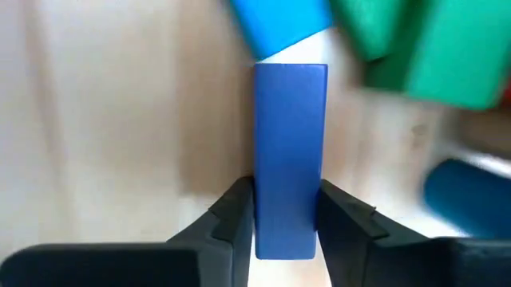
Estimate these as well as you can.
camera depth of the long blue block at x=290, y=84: 3 inches.
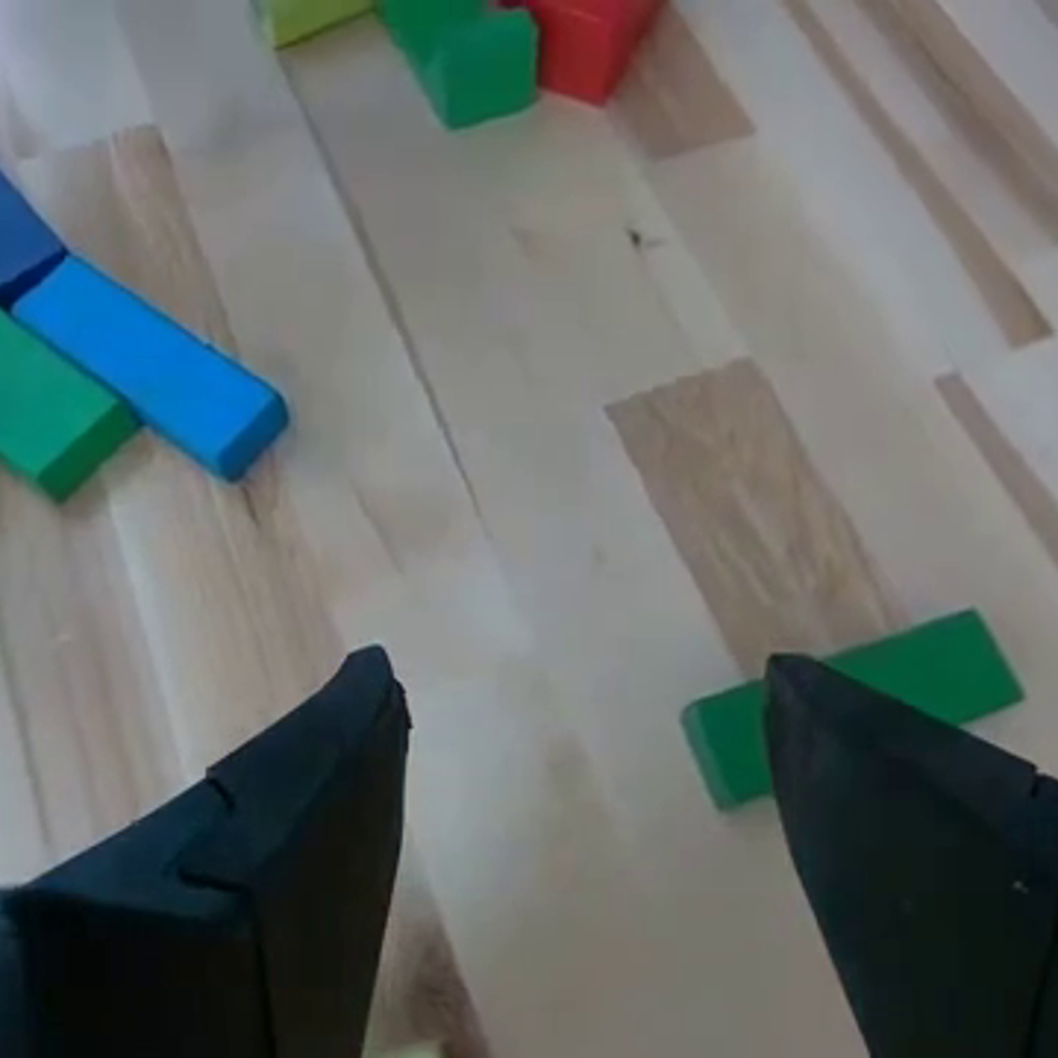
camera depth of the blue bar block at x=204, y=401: 10 inches.
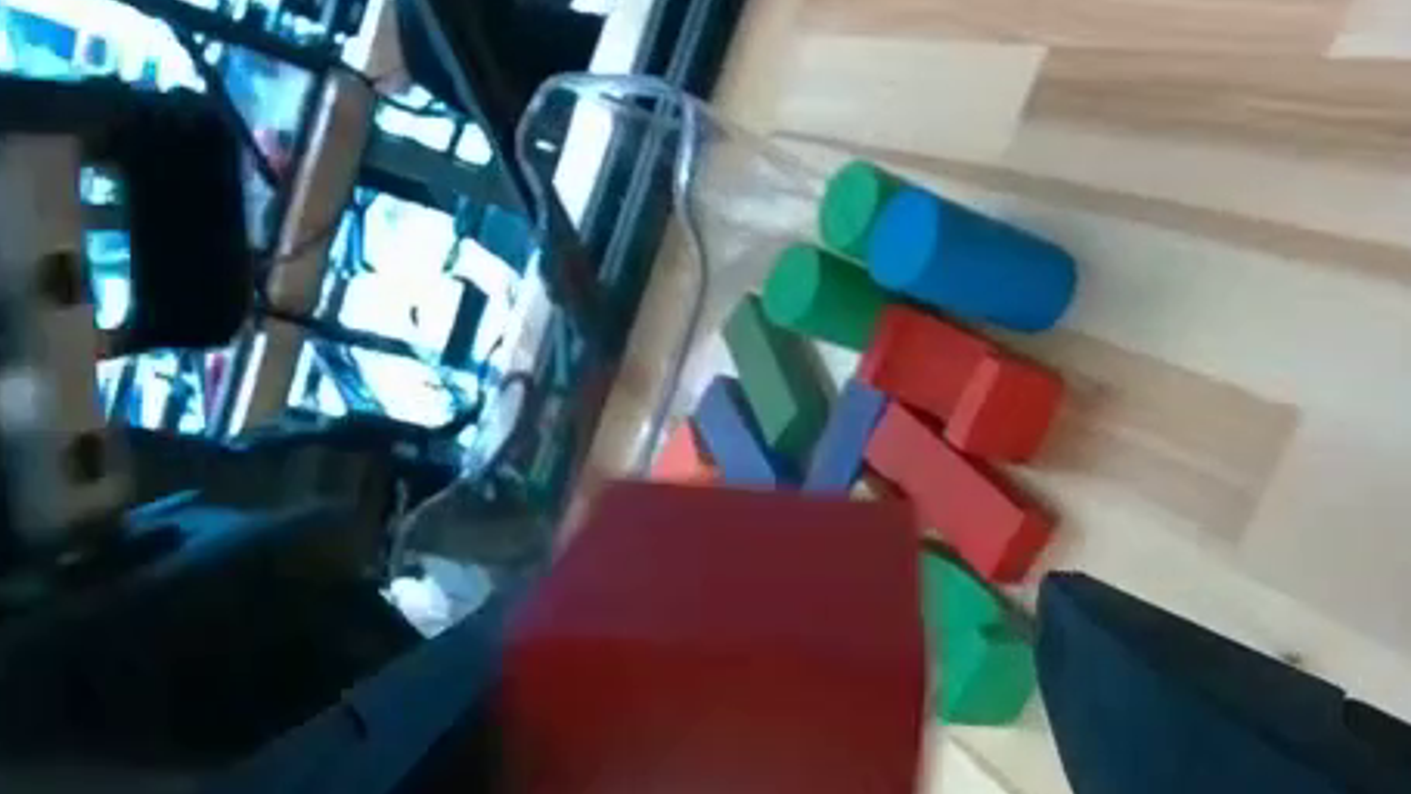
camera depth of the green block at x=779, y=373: 16 inches.
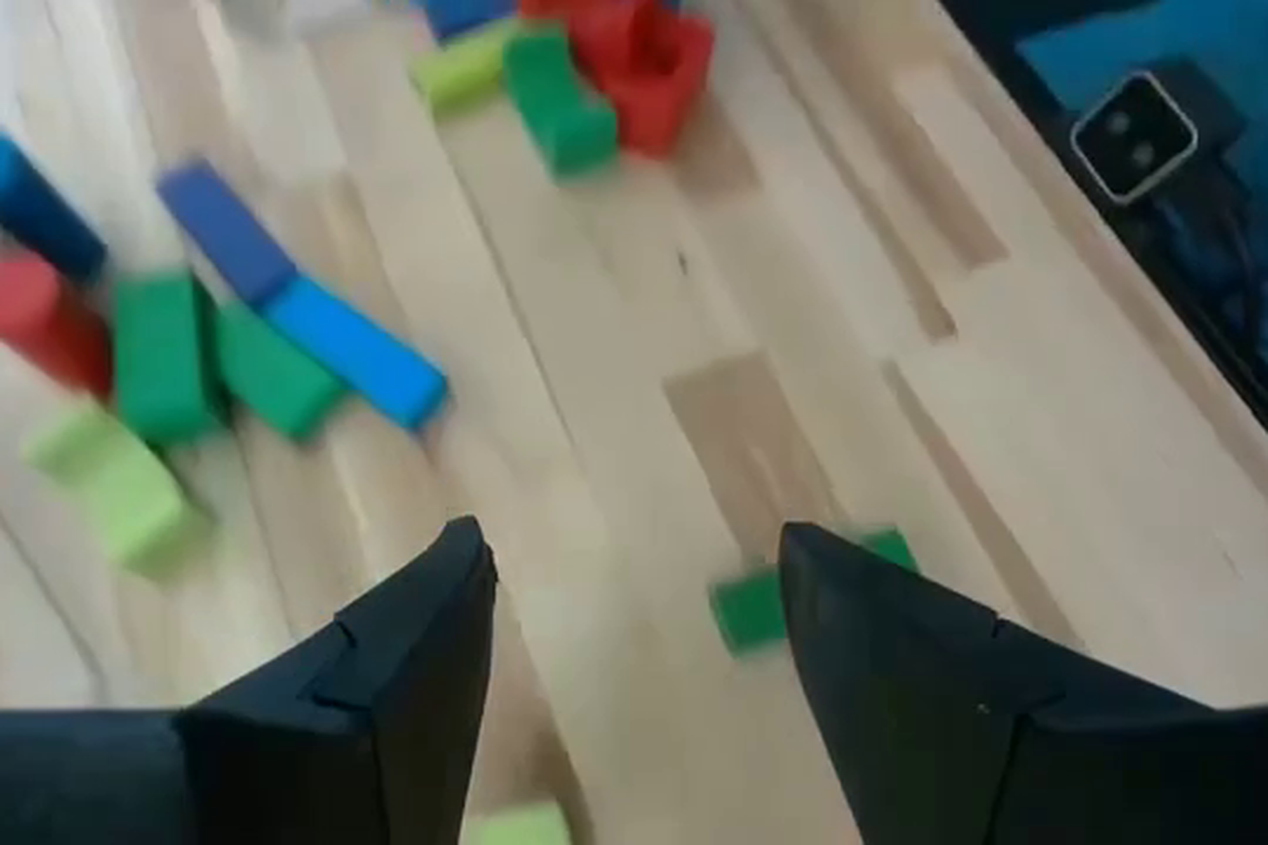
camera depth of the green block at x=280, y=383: 11 inches.
